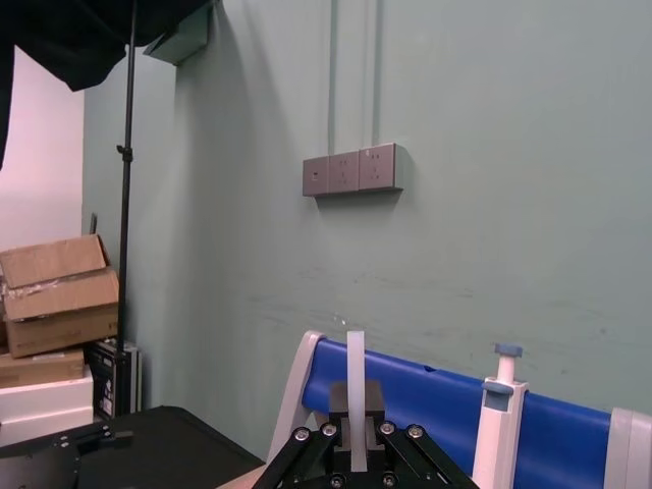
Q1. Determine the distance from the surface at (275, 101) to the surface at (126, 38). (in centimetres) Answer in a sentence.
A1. The straight-line distance between the surface at (275, 101) and the surface at (126, 38) is 49.9 centimetres.

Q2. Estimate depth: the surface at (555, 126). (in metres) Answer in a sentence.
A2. Relative to the camera, the surface at (555, 126) sits at a depth of 0.614 metres.

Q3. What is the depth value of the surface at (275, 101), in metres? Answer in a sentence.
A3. From the viewpoint of this photo, the surface at (275, 101) is 1.093 metres away.

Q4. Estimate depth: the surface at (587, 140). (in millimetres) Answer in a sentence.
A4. Seen from the camera, the surface at (587, 140) lies at a depth of 585 millimetres.

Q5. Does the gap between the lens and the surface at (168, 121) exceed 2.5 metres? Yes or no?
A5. No

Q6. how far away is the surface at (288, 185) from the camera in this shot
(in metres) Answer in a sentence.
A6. The surface at (288, 185) has a depth from the camera of 1.049 metres.

